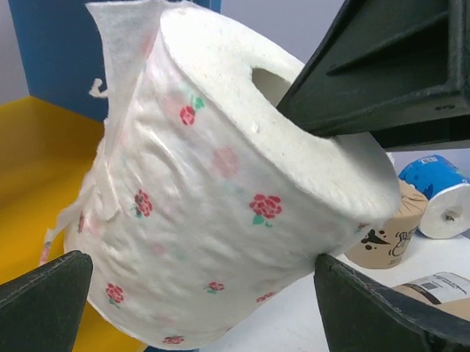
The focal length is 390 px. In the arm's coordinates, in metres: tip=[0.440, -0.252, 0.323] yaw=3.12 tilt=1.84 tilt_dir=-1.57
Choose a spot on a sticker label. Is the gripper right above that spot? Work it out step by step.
Sticker label: pixel (443, 287)
Spot straight below the gripper: (200, 261)
Offset right in the picture ≈ 0.282 m
Offset up in the picture ≈ 0.203 m (measured parallel to the ground, though from here the point appears below the landing spot)
Picture right, in the arm's axes = (cos(yaw), sin(yaw)) = (cos(3.12), sin(3.12)) = (-1.000, 0.022)
Picture up, in the arm's axes = (-sin(yaw), cos(yaw)) = (-0.022, -1.000)
Move = offset right · picture right + offset up · picture up = 0.282 · (-1.000, 0.022) + 0.203 · (-0.022, -1.000) = (-0.286, -0.197) m
New position = tip + move = (0.440, -0.252) + (-0.286, -0.197) = (0.154, -0.449) m
Distance to move = √((-0.286)² + (-0.197)²) = 0.347 m
Lined up (within 0.02 m)? 0.347 ≥ 0.02, so no
